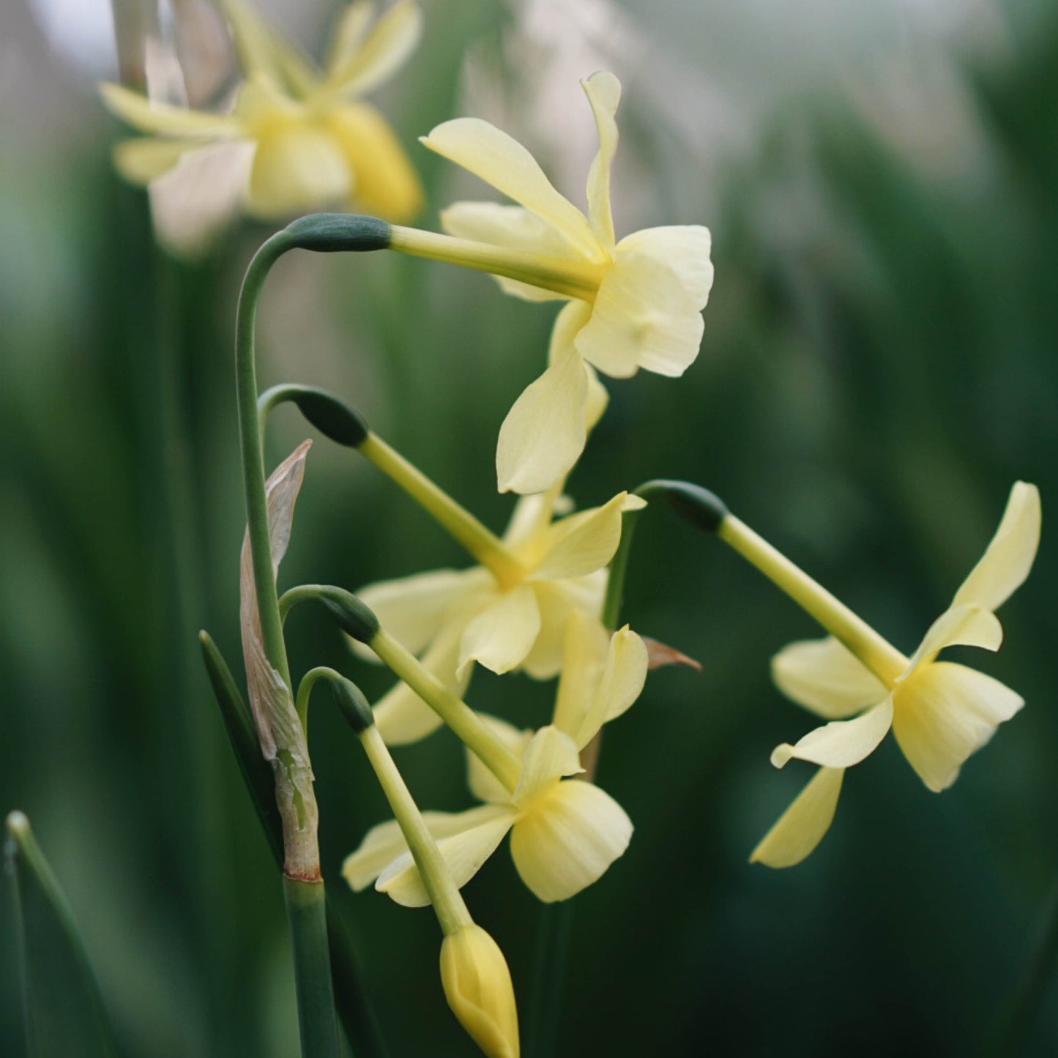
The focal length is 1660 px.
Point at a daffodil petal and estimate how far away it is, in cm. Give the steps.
Position in the image: (511, 175)
Edge pixels: (441, 124), (600, 249)
Span in the image = √((600 - 441)² + (249 - 124)²) = 202 px
Physical span ≈ 2.1 cm
Depth = focal length × physical span / span in the image = 1660 × 2.1 / 202 = 17.3 cm
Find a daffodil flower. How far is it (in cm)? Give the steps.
Position in the image: (572, 269)
Edge pixels: (493, 126), (582, 449)
Span in the image = √((582 - 493)² + (449 - 126)²) = 335 px
Physical span ≈ 3.6 cm
Depth = focal length × physical span / span in the image = 1660 × 3.6 / 335 = 17.8 cm
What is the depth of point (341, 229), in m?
0.166
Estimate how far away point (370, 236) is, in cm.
16.8
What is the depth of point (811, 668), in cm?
22.1
